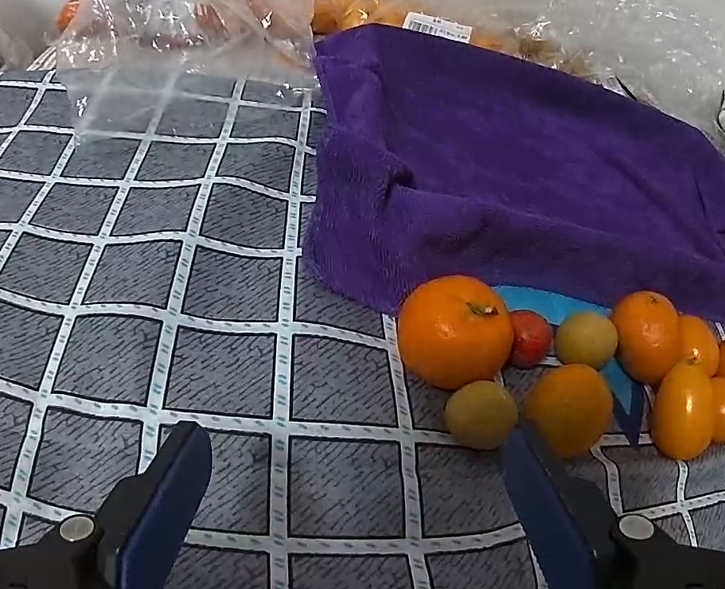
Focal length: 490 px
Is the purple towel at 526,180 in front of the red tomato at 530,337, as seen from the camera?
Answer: nope
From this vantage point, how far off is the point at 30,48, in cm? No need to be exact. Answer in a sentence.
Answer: The range from the camera to the point at 30,48 is 38cm.
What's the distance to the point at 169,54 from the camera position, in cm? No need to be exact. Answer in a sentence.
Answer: The point at 169,54 lies at roughly 27cm from the camera.
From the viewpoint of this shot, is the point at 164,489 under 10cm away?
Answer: yep
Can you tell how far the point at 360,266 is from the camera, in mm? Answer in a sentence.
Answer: The point at 360,266 appears at a camera distance of 189mm.
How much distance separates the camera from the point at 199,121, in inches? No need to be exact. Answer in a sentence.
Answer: Looking through the camera, the point at 199,121 is about 10in away.
